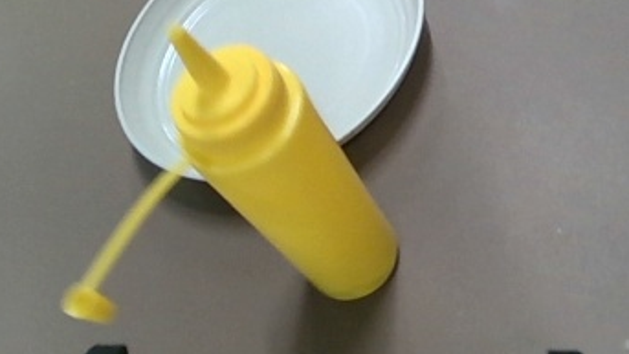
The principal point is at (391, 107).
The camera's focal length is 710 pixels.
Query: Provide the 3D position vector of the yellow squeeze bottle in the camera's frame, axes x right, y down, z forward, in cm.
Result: (-4.4, 0.8, 22.5)
